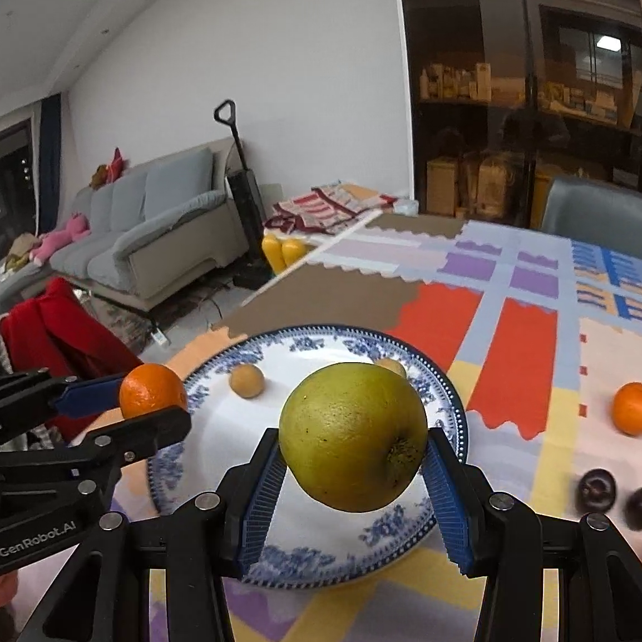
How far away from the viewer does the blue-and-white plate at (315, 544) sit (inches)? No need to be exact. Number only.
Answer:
6
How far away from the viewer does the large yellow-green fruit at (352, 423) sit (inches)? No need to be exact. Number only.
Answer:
4
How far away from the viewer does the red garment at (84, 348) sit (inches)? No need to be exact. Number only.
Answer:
14
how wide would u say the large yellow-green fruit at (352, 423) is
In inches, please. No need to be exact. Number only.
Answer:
2
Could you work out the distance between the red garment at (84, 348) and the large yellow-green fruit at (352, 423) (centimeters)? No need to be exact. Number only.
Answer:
44
